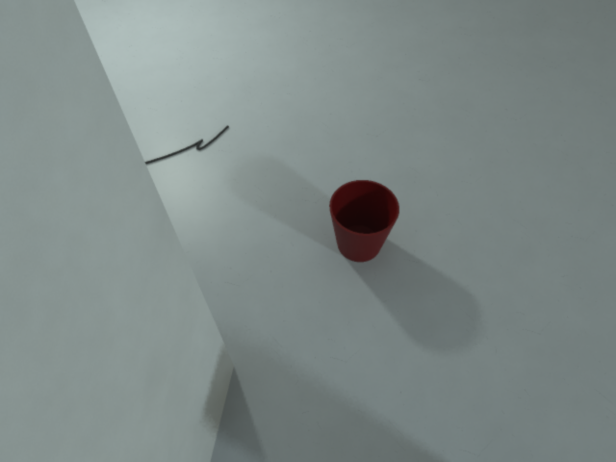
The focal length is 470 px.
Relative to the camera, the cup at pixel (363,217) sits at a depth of 27.1 inches.
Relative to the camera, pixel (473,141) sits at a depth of 31.5 inches.
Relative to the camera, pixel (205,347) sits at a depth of 17.9 inches.
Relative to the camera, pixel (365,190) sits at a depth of 25.6 inches.
